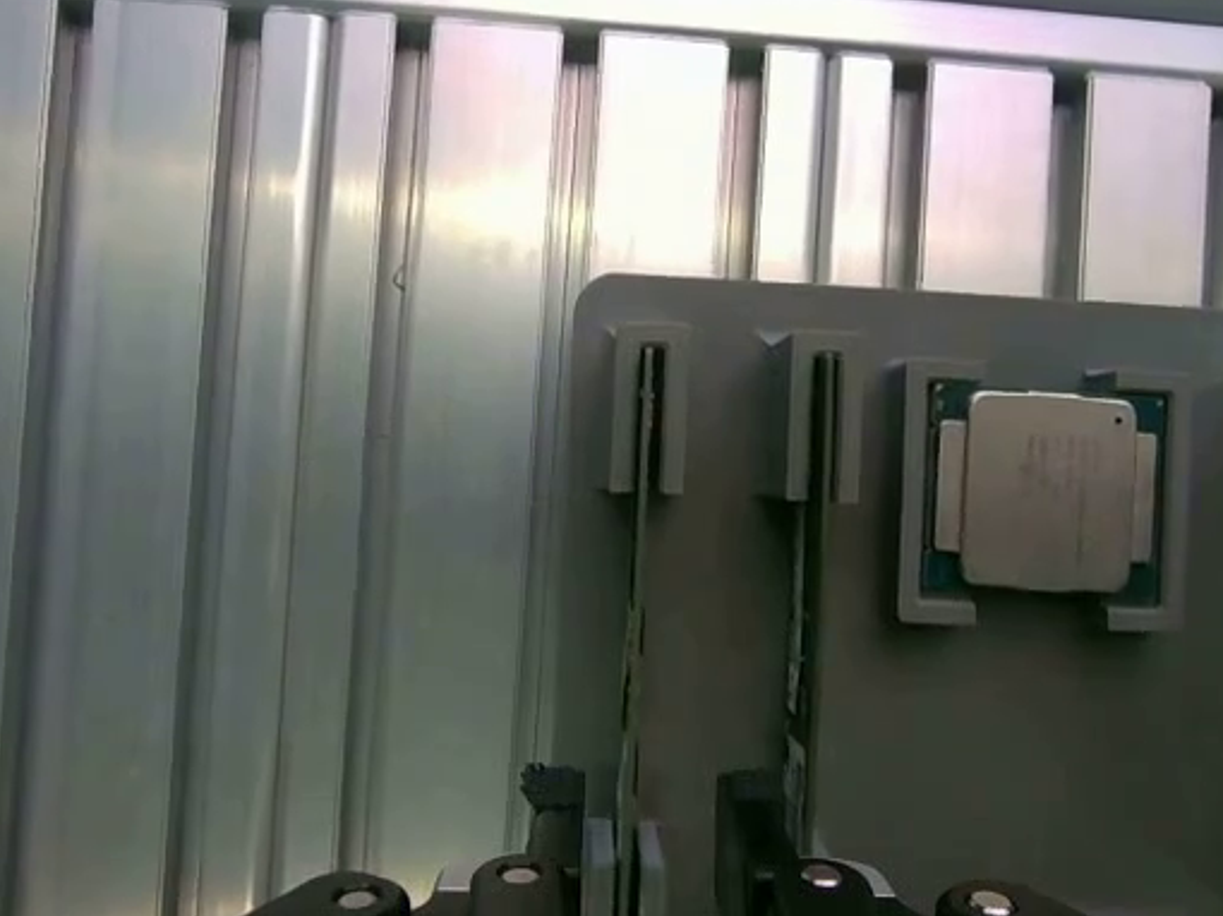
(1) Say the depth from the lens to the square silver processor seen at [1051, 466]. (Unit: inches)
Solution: Close to 8.1 inches.
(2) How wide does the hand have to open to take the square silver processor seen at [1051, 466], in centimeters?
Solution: 3.9 centimeters wide.
